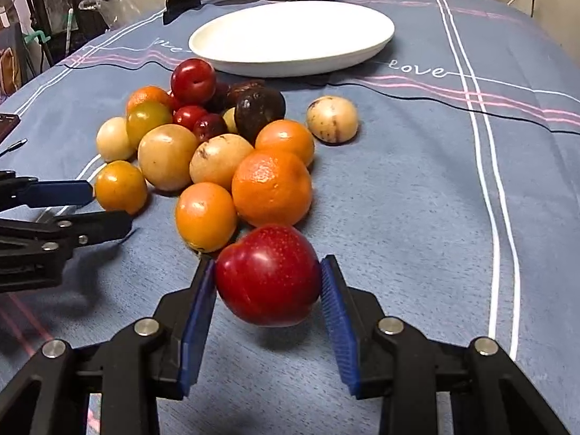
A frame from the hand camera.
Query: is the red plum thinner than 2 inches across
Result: Yes.
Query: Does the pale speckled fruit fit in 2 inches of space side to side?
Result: Yes.
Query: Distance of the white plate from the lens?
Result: 16.1 inches.
